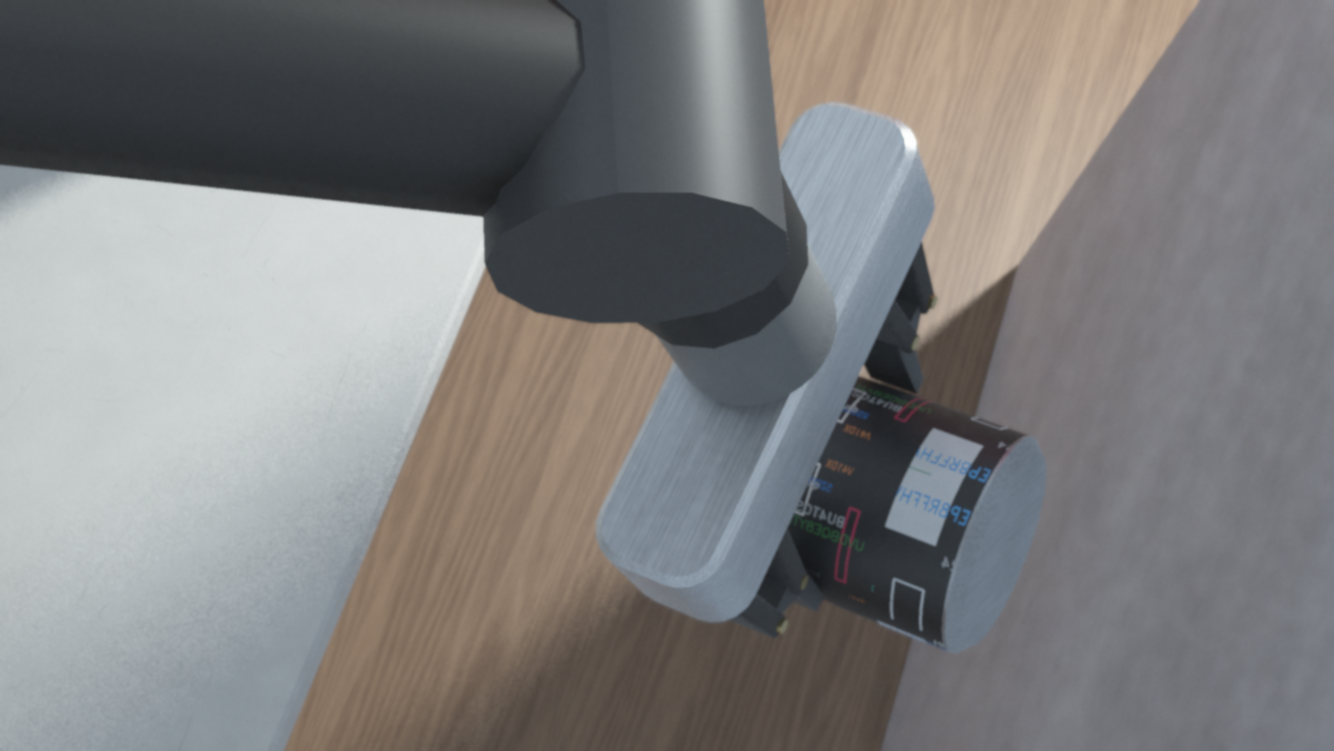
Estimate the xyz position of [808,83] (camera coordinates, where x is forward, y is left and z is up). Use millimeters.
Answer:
(1612, -119, 247)

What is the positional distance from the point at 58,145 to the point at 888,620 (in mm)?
335

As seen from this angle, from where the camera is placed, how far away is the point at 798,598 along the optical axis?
0.598 meters

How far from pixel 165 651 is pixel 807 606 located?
0.828ft

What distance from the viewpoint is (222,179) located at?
0.374 m

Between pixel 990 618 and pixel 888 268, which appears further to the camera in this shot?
pixel 990 618

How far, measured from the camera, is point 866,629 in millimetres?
1435

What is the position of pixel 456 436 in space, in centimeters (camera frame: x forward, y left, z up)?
(145.2, 16.0, -4.6)

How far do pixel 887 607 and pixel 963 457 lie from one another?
2.10 inches

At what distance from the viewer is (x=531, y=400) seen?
1471mm

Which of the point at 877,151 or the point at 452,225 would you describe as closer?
the point at 877,151

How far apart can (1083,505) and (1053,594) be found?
5.1 centimetres

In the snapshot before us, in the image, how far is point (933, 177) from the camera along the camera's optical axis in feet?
5.226

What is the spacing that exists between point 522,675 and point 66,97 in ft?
3.526

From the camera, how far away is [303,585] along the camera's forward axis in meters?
0.724

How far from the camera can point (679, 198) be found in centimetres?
37.6

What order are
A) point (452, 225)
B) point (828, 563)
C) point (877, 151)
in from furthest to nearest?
point (452, 225) → point (828, 563) → point (877, 151)

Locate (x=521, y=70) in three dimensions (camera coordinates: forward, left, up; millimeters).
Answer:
(379, 29, 61)

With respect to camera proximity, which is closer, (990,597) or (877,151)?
(877,151)

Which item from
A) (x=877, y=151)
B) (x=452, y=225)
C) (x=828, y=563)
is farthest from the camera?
(x=452, y=225)

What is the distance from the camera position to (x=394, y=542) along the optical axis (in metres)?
1.414

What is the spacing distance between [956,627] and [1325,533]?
16.0cm

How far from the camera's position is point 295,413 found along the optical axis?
74.9 cm
